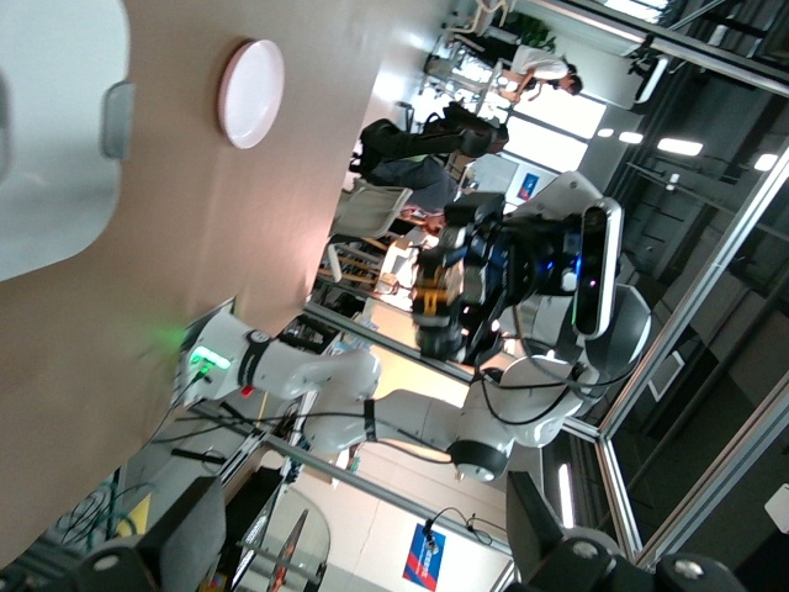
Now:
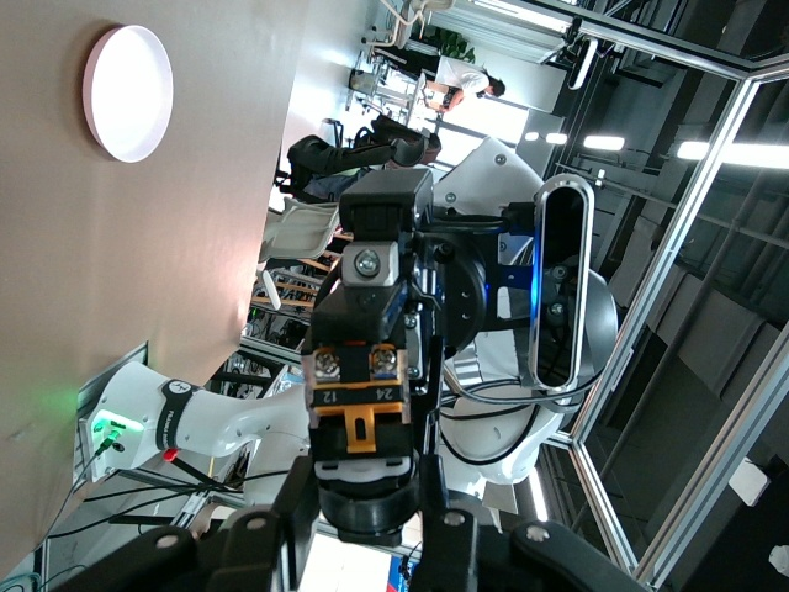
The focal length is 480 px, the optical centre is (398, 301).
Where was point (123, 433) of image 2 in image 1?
[212, 368]
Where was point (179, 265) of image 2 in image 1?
[266, 234]
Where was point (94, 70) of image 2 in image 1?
[230, 76]
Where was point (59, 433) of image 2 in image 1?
[168, 361]
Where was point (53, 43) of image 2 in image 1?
[207, 58]
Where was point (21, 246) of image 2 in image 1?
[165, 211]
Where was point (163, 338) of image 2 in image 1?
[247, 295]
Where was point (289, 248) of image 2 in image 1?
[354, 226]
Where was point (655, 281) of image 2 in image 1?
[699, 293]
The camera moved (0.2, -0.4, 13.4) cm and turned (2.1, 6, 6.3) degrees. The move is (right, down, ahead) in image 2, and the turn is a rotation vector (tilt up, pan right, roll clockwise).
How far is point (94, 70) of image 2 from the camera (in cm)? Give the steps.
Same point in image 1: (230, 76)
Lens distortion: small
Corrected for the turn = (230, 76) rotated by (-2.1, -6, -6.3) degrees = (151, 110)
Parallax in x = 151 - 94 = 57 px
Pixels from centre = 151 - 398 = -247 px
Depth = (focal length · move right - pixels from centre · move ahead) / parallax = (480 · 0.2 - (-247) · 13.4) / 57 = (96 - (-3309.8)) / 57 = 3405.8 / 57 = 59.8 cm
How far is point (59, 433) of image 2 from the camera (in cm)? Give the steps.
Same point in image 1: (168, 361)
Lens distortion: small
Corrected for the turn = (168, 361) rotated by (-2.1, -6, -6.3) degrees = (111, 412)
Parallax in x = 111 - 59 = 52 px
Pixels from centre = 111 - 398 = -287 px
Depth = (focal length · move right - pixels from centre · move ahead) / parallax = (480 · 0.2 - (-287) · 13.4) / 52 = (96 - (-3845.8)) / 52 = 3941.8 / 52 = 75.8 cm
